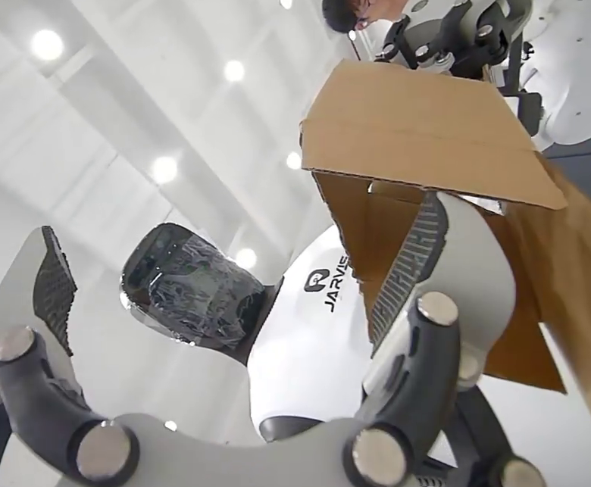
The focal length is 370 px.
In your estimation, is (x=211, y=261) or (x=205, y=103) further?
(x=205, y=103)

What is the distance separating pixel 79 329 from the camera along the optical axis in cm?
350.8

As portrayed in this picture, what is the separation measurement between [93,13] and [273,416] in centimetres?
481.9

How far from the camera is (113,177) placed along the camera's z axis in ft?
12.969

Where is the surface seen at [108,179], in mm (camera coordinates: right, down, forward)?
(-2213, -716, 3934)

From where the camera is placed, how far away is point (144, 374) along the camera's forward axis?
389.7 centimetres

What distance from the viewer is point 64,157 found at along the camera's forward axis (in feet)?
12.066

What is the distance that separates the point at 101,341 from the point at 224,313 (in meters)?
3.789

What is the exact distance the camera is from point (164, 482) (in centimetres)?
5.6

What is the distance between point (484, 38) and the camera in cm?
21.6

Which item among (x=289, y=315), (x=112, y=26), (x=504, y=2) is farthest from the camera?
(x=112, y=26)

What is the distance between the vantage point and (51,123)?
358.6 cm

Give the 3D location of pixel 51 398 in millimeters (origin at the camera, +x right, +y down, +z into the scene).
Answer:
(-45, 29, 63)

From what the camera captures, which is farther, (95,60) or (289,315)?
(95,60)

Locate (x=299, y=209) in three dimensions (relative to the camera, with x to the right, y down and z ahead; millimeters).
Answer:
(-18, -469, 5402)

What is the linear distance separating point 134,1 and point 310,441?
5233 millimetres

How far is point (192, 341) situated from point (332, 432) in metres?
0.509

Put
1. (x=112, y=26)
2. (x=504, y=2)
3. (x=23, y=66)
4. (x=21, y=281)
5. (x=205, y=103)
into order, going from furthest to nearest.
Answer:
(x=205, y=103)
(x=112, y=26)
(x=23, y=66)
(x=504, y=2)
(x=21, y=281)

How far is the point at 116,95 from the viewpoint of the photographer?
4.057 meters

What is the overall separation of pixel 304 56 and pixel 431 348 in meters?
6.066

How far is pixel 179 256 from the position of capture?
0.539m

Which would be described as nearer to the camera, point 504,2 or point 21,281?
point 21,281

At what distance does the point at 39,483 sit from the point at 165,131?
3827 millimetres
